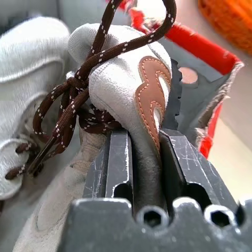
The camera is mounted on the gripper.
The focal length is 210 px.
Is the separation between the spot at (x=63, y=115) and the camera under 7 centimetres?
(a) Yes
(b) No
(b) No
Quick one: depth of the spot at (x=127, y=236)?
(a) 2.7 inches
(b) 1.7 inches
(b) 1.7 inches
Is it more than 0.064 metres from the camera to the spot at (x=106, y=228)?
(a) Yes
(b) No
(b) No
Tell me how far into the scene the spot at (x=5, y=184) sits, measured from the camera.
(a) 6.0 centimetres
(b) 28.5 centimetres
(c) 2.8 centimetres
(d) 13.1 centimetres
(d) 13.1 centimetres
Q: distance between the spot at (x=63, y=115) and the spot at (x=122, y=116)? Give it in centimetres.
3.0 centimetres
